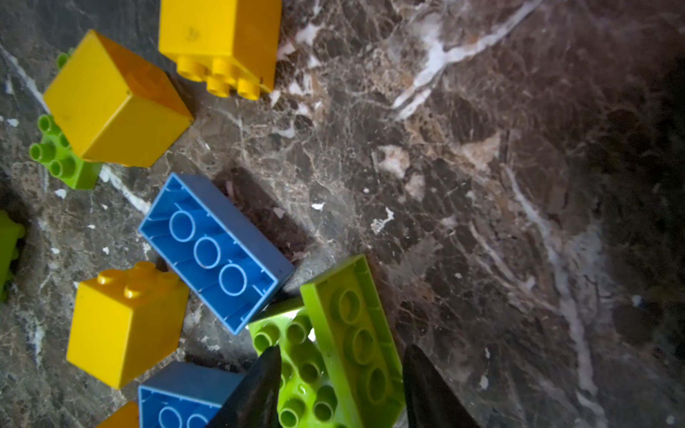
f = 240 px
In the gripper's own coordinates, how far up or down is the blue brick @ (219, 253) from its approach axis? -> 3.0 cm up
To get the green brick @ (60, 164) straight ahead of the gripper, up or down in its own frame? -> Up
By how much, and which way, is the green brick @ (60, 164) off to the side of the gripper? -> 14.7 cm to the left
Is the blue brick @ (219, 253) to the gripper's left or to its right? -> Left
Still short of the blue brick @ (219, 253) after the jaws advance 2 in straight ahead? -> No
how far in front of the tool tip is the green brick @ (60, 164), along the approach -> 6.7 cm
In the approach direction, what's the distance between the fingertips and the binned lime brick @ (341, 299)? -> 1.1 cm
